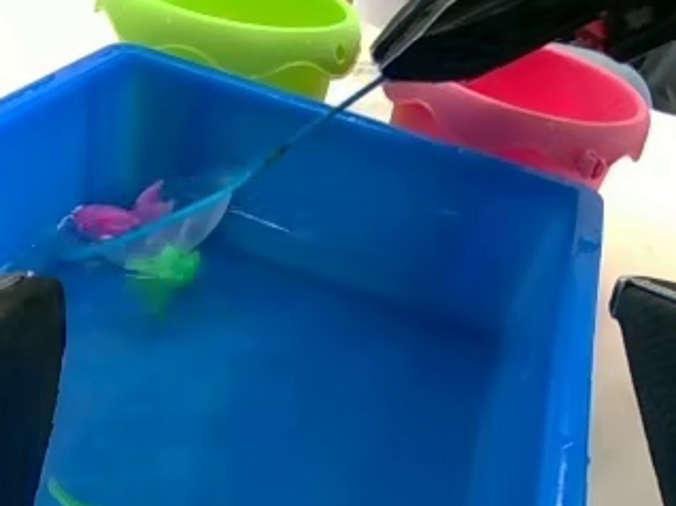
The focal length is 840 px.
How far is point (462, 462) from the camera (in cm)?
25.4
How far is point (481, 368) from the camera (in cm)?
29.8
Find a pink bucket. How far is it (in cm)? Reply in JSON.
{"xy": [581, 128], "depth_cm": 24.9}
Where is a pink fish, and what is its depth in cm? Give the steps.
Pixel: (94, 220)
Endpoints: (75, 228), (162, 200)
Apparent span = sqrt((162 - 75)^2 + (228 - 200)^2) = 91 px
Physical span ≈ 3.5 cm
Depth = focal length * physical span / apparent span = 840 * 3.5 / 91 = 32.3 cm
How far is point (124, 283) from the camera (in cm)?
30.3
